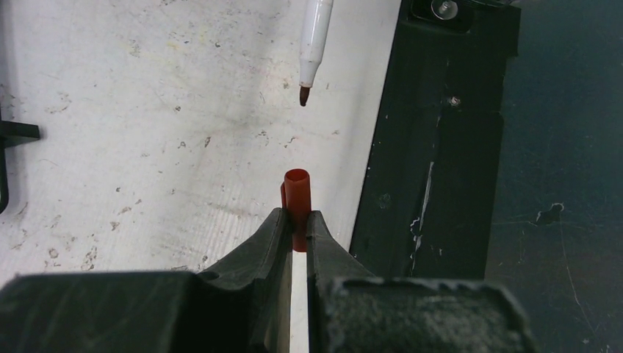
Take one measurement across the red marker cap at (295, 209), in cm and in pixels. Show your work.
Real size ≈ 1.0 cm
Edge pixels: (287, 210), (311, 209)
Apparent size = √((311 - 287)² + (210 - 209)²) = 24 px
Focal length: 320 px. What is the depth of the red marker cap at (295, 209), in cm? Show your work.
Distance = focal length · real size / apparent size = 320 · 1.0 / 24 = 13.3 cm
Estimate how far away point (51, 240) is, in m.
0.281
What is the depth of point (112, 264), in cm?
28.2
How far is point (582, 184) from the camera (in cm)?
33.0
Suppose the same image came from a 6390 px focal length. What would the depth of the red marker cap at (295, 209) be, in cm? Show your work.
Distance = focal length · real size / apparent size = 6390 · 1.0 / 24 = 266.2 cm
